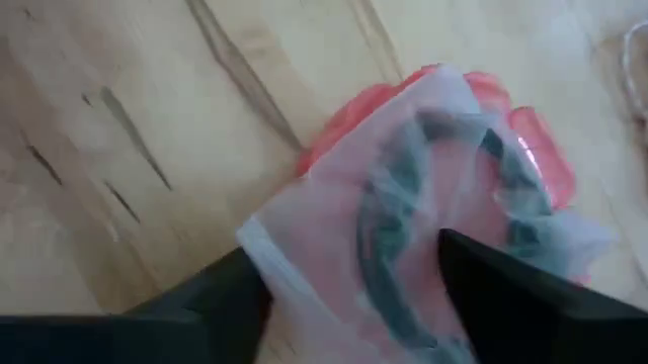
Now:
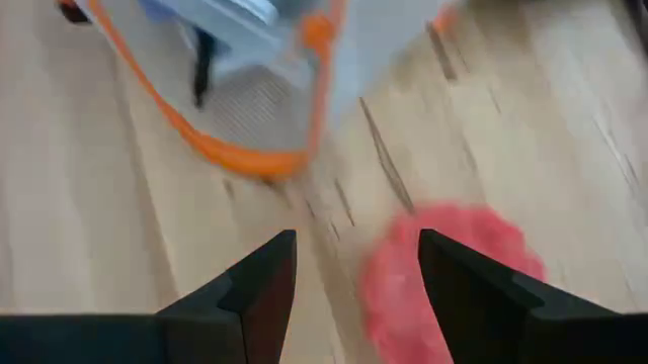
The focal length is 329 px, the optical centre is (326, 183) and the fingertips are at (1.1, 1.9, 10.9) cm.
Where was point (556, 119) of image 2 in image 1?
out of view
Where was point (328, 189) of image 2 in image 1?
[94, 119]
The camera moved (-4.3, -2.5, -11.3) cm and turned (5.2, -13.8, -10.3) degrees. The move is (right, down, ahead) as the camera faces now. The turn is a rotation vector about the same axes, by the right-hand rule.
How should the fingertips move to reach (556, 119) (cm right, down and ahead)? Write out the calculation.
Same point in image 1: out of view, so can't triangulate
Depth ~ 26.3 cm
Right of the camera ~ 18.6 cm
Down from the camera ~ -5.2 cm
From the fingertips = (right, down, depth) - fingertips = (18.6, -5.2, 26.3) - (1.1, 1.9, 10.9) = (17.5, -7.1, 15.4) cm
If I closed now, would that point be between the fingertips? no
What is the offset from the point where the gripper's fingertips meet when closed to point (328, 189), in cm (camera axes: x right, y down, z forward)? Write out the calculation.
Same point in image 1: (94, 119)
Lens distortion: small
With the camera's turn undone = (94, 119) rotated by (-5.2, 13.8, 10.3) degrees = (210, 127)
Disparity in x = 210 - 328 = -118 px
Pixels from centre = 210 - 326 = -116 px
Depth = (focal length * move right - pixels from centre * move ahead) / disparity = (329 * (-4.3) - (-116) * (-11.3)) / (-118) = (-1414.7 - 1310.8) / (-118) = -2725.5 / (-118) = 23.1 cm
Right of the camera = (x - centre x) * depth / focal length = (328 - 326) * 23.1 / 329 = 0.1 cm
Down from the camera = (y - centre y) * depth / focal length = (189 - 183) * 23.1 / 329 = 0.4 cm
From the fingertips = (right, down, depth) - fingertips = (0.1, 0.4, 23.1) - (1.1, 1.9, 10.9) = (-1.0, -1.5, 12.2) cm
If I closed now, would that point be between the fingertips? no
